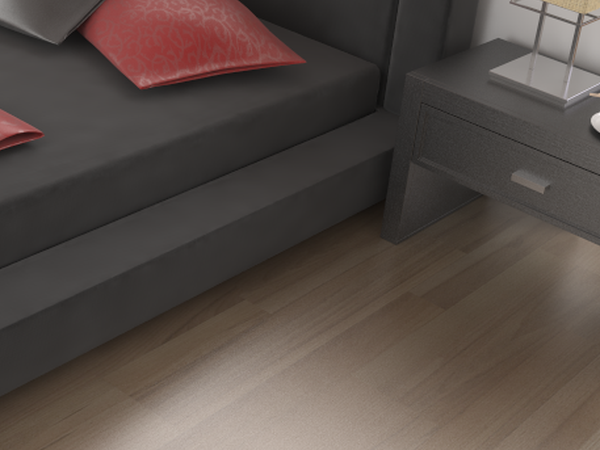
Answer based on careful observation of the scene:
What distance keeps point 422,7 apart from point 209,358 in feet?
3.43

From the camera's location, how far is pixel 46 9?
9.03 ft

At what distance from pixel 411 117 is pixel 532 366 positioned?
62 cm

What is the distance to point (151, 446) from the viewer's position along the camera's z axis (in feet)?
6.72

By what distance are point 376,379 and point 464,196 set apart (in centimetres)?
80

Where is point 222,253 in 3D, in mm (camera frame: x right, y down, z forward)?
(-157, 58, 2379)

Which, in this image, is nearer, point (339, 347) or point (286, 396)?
point (286, 396)

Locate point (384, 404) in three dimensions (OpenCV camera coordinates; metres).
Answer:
(0.16, 0.34, 2.22)

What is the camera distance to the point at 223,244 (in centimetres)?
237

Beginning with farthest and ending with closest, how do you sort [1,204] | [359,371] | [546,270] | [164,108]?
[546,270] > [164,108] > [359,371] > [1,204]

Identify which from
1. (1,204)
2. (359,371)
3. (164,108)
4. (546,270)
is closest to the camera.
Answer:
(1,204)

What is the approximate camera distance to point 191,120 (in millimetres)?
2499

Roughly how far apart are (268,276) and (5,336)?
72 cm

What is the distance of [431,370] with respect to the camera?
2.33 meters

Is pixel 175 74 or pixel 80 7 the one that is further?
pixel 80 7

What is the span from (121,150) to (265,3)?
3.05 feet

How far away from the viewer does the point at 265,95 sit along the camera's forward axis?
266 cm

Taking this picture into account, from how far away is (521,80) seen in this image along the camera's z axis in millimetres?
2550

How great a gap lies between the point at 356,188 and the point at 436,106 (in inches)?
11.3

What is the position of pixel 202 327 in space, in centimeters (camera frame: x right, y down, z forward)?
(-20, 21, 238)

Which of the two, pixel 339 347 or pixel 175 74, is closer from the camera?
pixel 339 347

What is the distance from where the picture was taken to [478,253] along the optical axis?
9.04 ft

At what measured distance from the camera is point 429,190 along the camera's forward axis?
109 inches
